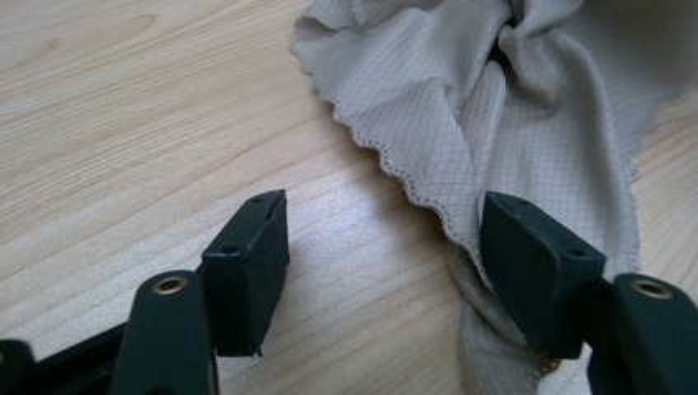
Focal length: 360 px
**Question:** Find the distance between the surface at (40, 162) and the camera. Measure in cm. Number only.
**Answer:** 12.4

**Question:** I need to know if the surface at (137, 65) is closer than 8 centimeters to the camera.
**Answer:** no

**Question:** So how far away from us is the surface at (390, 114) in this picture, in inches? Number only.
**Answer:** 4.2

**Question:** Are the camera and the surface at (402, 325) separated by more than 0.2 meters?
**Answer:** no

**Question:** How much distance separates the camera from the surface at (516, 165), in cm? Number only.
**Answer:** 11.1

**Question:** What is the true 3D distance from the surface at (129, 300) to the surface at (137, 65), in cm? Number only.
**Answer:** 10.3

